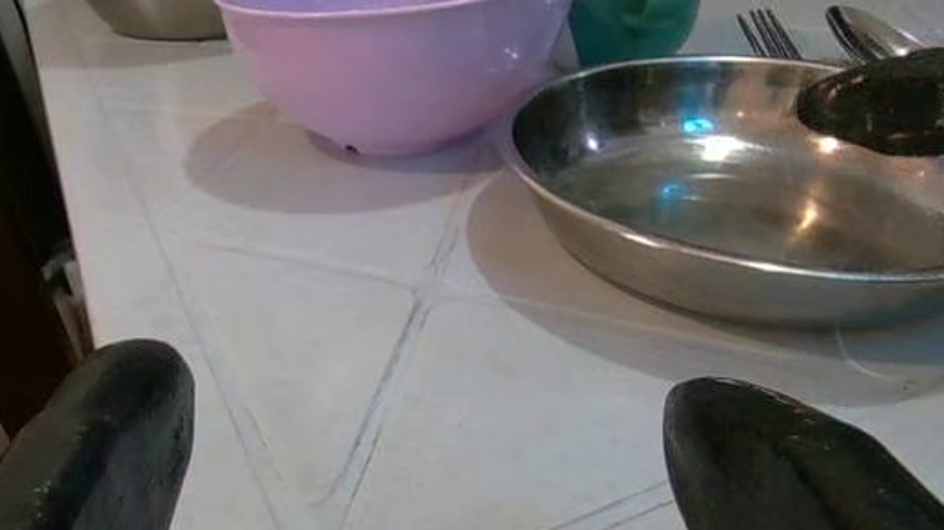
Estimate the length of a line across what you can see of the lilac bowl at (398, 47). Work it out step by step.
Physical size ≈ 12.3 cm
Edges: (243, 59), (567, 34)
Size in pixels = √((567 - 243)² + (59 - 34)²) = 325 px
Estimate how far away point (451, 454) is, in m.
0.17
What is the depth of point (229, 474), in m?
0.17
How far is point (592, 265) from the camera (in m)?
0.22
